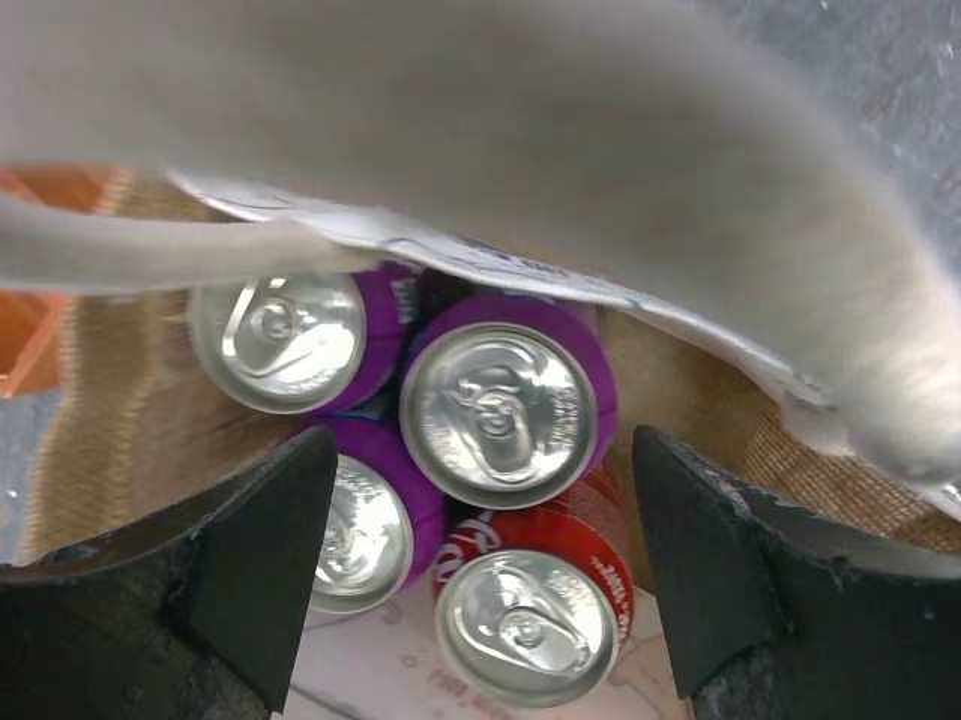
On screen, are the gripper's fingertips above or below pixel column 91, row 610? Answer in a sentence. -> In the picture, the gripper's fingertips are above pixel column 91, row 610.
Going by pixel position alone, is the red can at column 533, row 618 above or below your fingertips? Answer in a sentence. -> In the picture, the red can at column 533, row 618 is below the fingertips.
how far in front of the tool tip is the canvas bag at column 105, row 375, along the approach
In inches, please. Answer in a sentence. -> Moving straight along its axis, the tool tip reaches the level of the canvas bag at column 105, row 375 after 0.9 inches.
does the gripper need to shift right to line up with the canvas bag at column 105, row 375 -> Nope.
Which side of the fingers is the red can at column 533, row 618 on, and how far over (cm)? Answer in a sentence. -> The lateral shift required before the jaws line up with the red can at column 533, row 618 is 1.5 centimetres right.
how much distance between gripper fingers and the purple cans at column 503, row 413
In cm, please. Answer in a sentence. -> The Euclidean distance from the gripper fingertips to the purple cans at column 503, row 413 is 1.5 centimetres.
